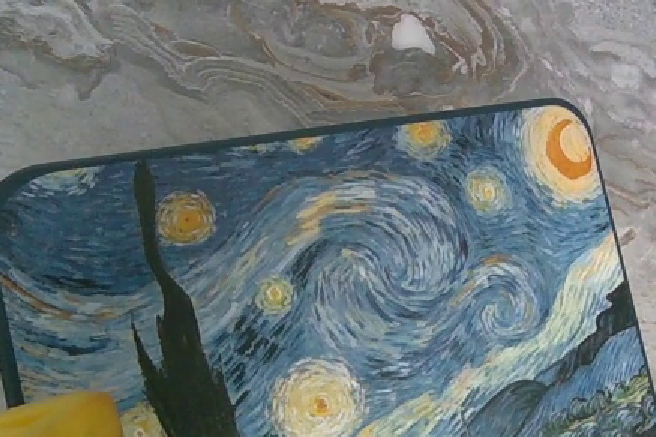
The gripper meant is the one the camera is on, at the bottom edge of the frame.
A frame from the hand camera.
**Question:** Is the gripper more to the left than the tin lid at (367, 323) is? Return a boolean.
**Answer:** False

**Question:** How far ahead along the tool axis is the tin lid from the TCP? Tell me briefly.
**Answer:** Roughly 5.5 cm ahead of the tips.

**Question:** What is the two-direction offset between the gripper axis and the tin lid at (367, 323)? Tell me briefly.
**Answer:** Shift 1.1 cm left and 2.2 cm down.

